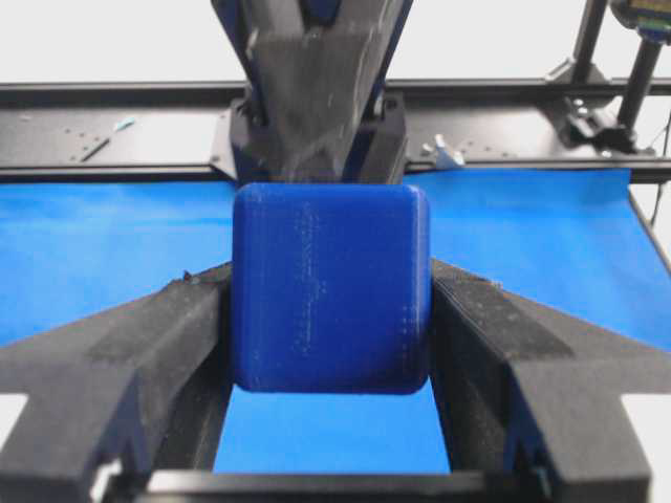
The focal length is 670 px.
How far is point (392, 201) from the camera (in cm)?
13.9
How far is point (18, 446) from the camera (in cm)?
8.9
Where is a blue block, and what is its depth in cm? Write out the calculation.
Pixel: (331, 299)
Edges: (233, 287), (430, 290)
Apparent size = √((430 - 233)² + (290 - 287)²) = 197 px
Physical size ≈ 4.1 cm
Distance from the camera = focal length × physical size / apparent size = 670 × 4.1 / 197 = 13.9 cm
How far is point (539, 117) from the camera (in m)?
0.760
